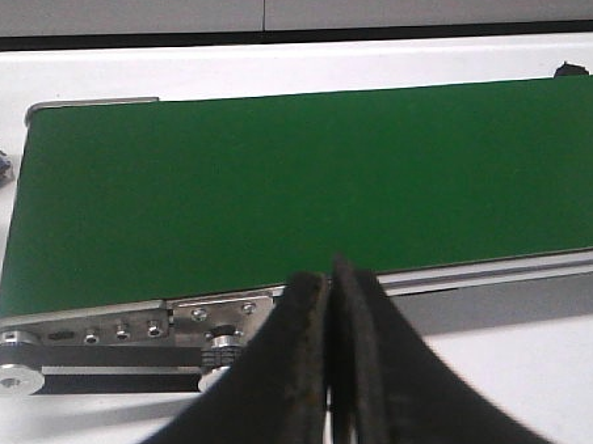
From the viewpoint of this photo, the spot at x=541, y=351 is 38.2 cm away.
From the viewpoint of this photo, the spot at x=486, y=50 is 58.3 cm away.
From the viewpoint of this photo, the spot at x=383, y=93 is 42.5 cm away.
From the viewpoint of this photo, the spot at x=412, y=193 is 36.9 cm away.
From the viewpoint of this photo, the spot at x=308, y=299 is 10.4 cm away.
